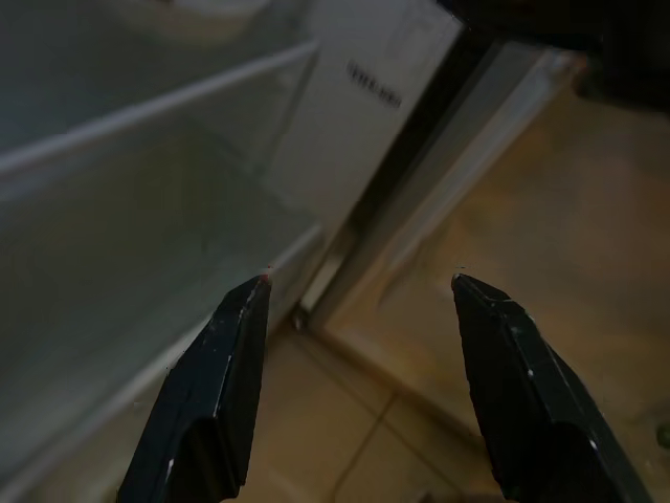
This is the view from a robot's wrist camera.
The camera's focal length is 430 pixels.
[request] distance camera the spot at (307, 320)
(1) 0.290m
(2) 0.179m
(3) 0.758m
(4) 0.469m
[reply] 3
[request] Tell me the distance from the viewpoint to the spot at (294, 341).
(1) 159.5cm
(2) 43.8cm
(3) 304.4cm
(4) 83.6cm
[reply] 4
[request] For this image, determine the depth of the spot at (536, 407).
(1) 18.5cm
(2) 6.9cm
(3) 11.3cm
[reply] 2
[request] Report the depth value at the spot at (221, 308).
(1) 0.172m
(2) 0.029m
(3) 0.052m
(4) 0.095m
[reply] 4
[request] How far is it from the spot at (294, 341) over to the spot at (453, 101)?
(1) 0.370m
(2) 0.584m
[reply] 2
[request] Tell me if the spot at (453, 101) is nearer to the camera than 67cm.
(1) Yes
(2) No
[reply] 1
